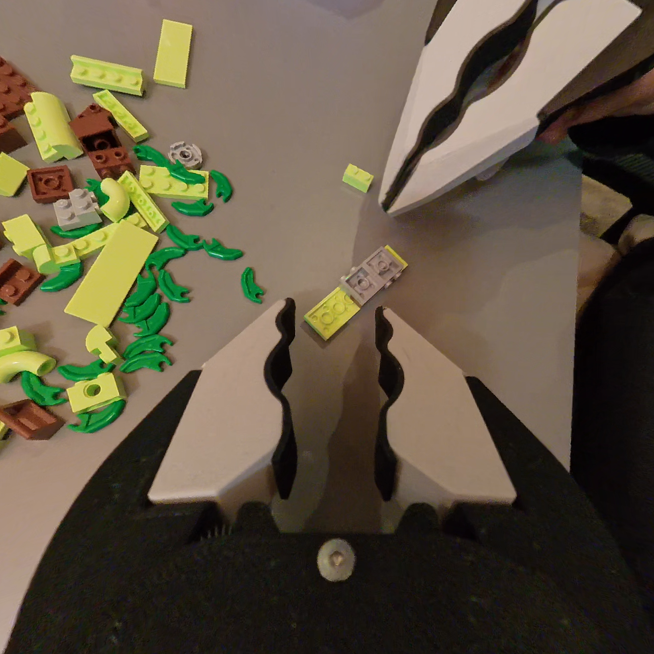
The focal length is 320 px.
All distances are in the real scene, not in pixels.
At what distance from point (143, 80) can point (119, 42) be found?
3.7 cm

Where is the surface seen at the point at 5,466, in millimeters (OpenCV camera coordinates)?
(-118, 52, 123)

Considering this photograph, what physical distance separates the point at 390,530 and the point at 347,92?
0.256m

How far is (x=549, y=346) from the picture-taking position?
0.595ft

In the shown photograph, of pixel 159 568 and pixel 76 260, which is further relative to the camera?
pixel 76 260

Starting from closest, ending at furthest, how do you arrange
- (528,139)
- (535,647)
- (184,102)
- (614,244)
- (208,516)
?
(535,647)
(208,516)
(528,139)
(184,102)
(614,244)

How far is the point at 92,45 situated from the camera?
0.634ft

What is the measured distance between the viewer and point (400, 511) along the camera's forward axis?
0.457 feet

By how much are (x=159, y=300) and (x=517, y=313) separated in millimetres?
190

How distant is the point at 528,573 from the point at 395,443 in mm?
32

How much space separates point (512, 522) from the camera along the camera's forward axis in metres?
0.056

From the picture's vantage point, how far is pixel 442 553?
0.049 meters

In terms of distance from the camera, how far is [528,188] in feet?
0.721

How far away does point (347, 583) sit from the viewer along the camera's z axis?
1.82 inches

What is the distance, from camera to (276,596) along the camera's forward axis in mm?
45

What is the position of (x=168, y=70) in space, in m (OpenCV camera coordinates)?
(-0.088, -0.144, 0.193)

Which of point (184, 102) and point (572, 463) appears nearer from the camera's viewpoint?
point (572, 463)

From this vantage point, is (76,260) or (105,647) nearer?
(105,647)

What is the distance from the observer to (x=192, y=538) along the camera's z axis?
0.056 meters

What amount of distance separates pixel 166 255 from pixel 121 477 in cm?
11.7

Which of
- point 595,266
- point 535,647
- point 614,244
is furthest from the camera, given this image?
point 614,244

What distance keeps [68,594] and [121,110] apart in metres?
0.209

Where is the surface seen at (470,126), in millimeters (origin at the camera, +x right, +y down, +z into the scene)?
(57, -79, 129)
